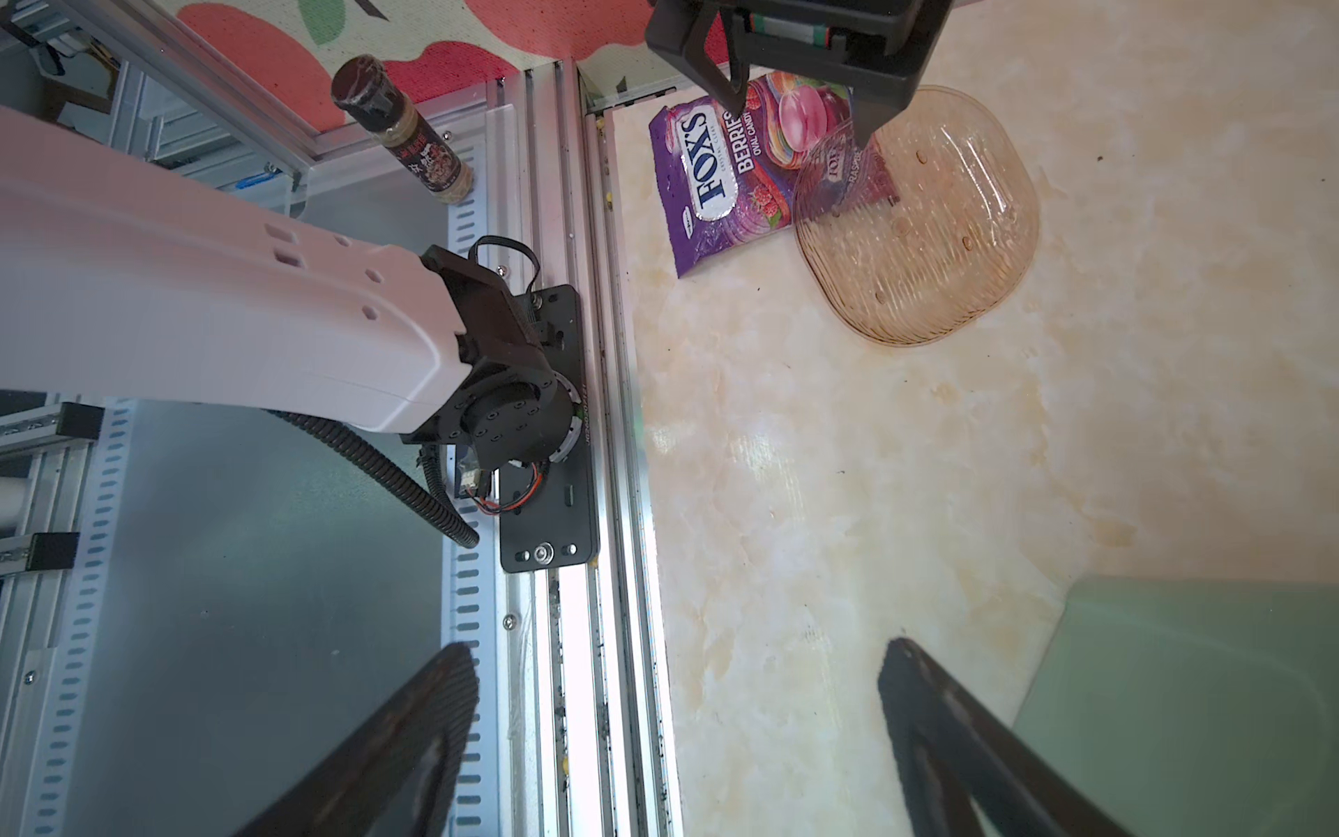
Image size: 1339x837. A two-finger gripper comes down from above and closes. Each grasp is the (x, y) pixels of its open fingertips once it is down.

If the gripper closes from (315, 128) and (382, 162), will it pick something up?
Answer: No

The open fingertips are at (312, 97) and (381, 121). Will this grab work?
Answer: No

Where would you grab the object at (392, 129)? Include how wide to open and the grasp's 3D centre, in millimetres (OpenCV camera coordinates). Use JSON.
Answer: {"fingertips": [[358, 146], [418, 84]], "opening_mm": 63, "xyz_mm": [-217, -200, 351]}

